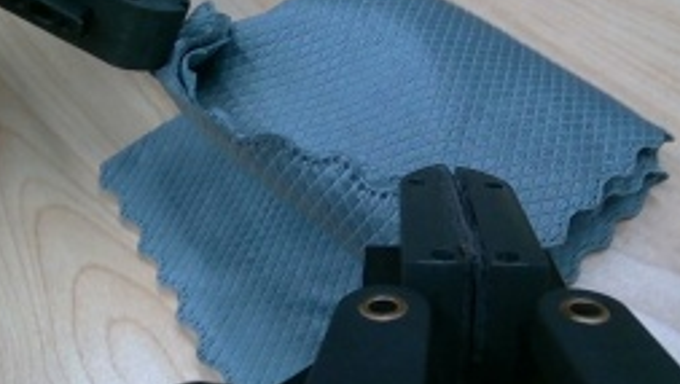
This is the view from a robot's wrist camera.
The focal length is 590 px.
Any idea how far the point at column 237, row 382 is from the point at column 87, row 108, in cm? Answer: 12.4 centimeters
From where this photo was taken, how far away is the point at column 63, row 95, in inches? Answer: 8.7 inches
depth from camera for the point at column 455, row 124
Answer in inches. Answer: 5.4 inches
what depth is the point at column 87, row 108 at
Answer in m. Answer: 0.215 meters
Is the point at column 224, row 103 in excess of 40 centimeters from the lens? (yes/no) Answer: no
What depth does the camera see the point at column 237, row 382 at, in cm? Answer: 13.8 centimeters
